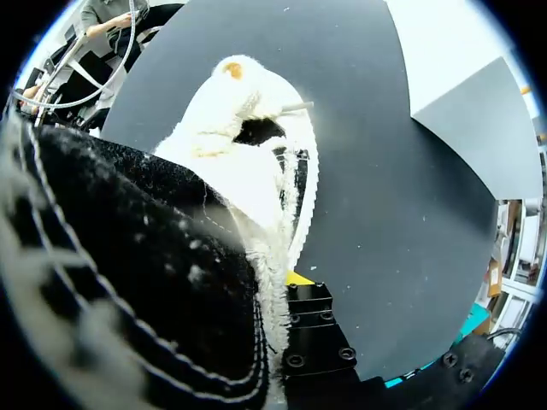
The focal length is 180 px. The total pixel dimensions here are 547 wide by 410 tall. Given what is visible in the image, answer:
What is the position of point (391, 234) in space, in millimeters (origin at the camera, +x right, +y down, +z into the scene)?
(103, 28, 134)

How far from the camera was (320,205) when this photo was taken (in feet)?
0.44

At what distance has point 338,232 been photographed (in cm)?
13.5

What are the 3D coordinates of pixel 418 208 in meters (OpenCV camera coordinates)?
(0.139, 0.006, 0.133)

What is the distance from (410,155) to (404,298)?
14.7 centimetres

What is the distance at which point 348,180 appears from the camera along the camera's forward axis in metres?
0.14

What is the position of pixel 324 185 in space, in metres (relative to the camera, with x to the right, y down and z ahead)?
(0.039, -0.013, 0.135)

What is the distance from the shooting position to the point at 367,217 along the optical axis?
5.30 inches

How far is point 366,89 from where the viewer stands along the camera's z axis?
0.14 metres

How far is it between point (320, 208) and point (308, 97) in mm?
96

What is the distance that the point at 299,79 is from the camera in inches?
5.37

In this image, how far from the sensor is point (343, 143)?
13.5 centimetres

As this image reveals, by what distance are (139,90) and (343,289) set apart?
30.5cm

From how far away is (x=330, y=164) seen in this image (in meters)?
0.14

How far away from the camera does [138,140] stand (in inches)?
5.48

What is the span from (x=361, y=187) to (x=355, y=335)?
148 mm

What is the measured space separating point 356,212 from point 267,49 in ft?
0.60

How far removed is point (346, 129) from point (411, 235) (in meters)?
0.12
